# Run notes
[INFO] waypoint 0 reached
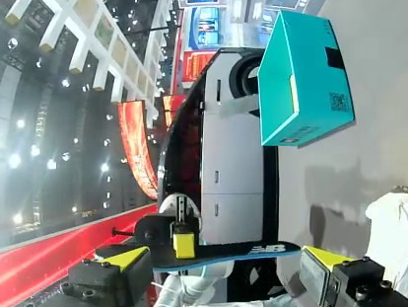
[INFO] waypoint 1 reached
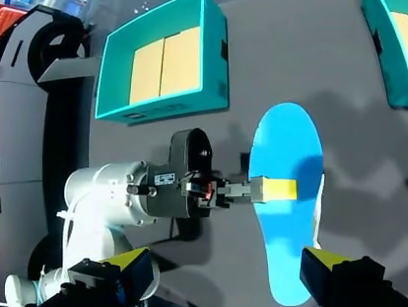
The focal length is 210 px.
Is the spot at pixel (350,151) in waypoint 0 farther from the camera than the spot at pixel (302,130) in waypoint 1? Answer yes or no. Yes
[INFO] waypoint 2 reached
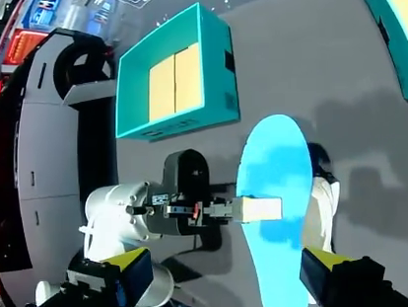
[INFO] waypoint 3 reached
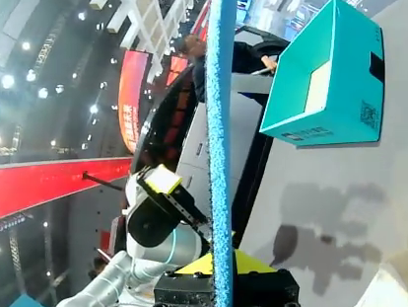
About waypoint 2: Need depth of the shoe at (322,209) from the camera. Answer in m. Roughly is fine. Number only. 0.3
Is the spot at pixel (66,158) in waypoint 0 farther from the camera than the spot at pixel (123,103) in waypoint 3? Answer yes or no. No
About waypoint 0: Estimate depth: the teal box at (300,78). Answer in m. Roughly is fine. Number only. 0.4
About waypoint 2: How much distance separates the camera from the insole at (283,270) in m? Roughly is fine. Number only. 0.2
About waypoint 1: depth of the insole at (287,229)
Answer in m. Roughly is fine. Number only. 0.2
